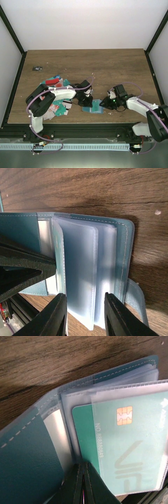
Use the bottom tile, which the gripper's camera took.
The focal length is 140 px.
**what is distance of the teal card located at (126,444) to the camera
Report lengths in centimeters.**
Approx. 8.6 cm.

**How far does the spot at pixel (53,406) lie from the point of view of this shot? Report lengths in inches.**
Approx. 2.7 in.

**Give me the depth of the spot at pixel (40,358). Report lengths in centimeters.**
Approx. 6.1 cm.

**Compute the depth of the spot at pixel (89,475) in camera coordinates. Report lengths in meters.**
Approx. 0.072 m.

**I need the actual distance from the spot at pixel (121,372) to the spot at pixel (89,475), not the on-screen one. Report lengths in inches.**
Approx. 2.6 in.

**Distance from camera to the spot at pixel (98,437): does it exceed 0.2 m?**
No.

